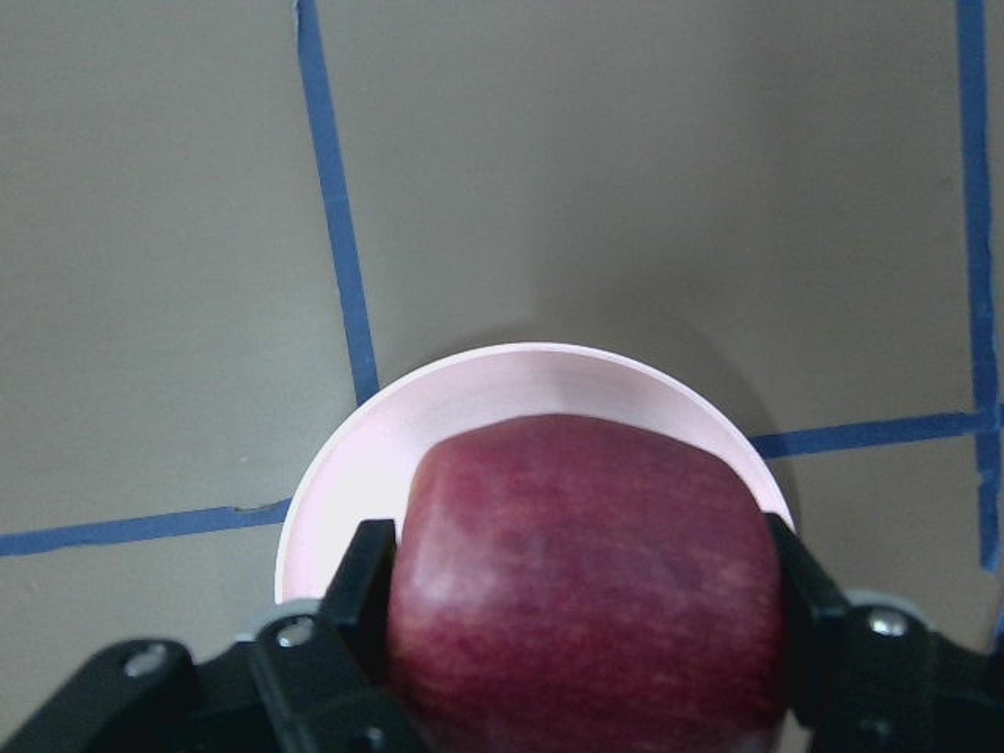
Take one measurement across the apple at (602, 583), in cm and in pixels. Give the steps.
True size ~ 6.3 cm
Endpoints: (392, 583), (778, 583)
Size in the image = 778 - 392 = 386 px
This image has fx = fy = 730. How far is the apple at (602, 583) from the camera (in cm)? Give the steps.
Depth = focal length * true size / size in the image = 730 * 6.3 / 386 = 11.9 cm
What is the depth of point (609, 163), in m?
0.280
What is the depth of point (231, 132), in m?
0.284
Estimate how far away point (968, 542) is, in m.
0.295
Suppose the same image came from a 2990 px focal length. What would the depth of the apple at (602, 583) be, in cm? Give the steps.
Depth = focal length * true size / size in the image = 2990 * 6.3 / 386 = 48.8 cm
